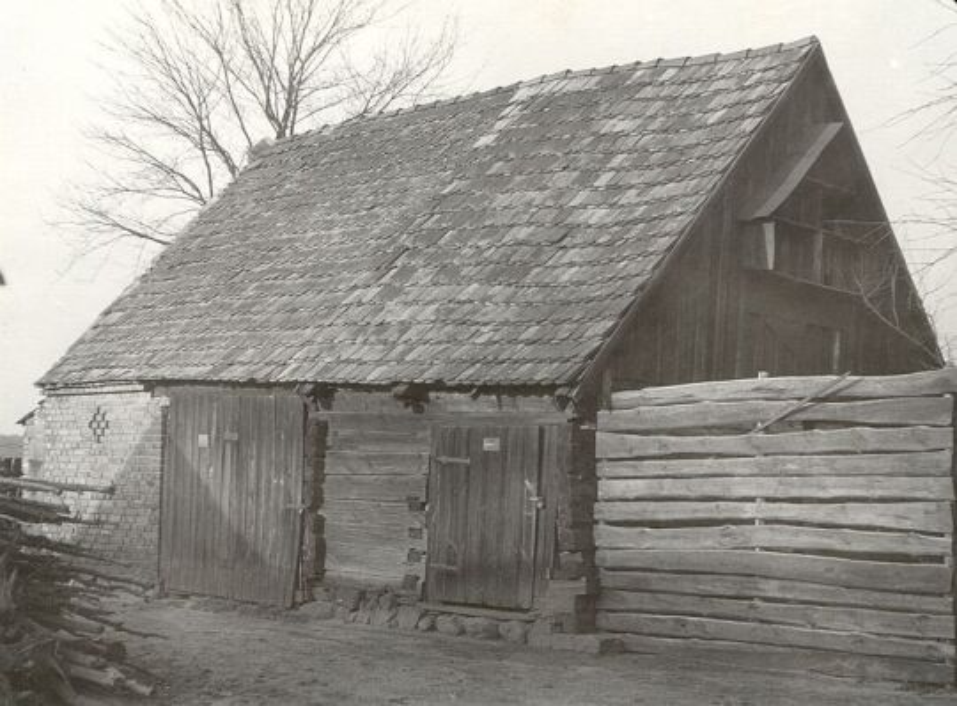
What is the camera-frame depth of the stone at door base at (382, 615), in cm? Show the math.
Edges: (365, 613), (399, 613)
Actual size across the line of sight ≈ 38.1 cm
Size in pixels = 399 − 365 = 34 px
Focal length ≈ 1280 px
Depth = focal length × actual size ÷ size in pixels = 1280 × 38.1 ÷ 34 = 1434.4 cm
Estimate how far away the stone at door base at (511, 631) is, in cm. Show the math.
Edges: (498, 630), (529, 630)
Actual size across the line of sight ≈ 30.8 cm
Size in pixels = 529 − 498 = 31 px
Depth = focal length × actual size ÷ size in pixels = 1280 × 30.8 ÷ 31 = 1271.7 cm
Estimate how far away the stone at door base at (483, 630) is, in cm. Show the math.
Edges: (464, 627), (499, 629)
Actual size across the line of sight ≈ 35.5 cm
Size in pixels = √((499 − 464)² + (629 − 627)²) = 35 px
Depth = focal length × actual size ÷ size in pixels = 1280 × 35.5 ÷ 35 = 1298.3 cm
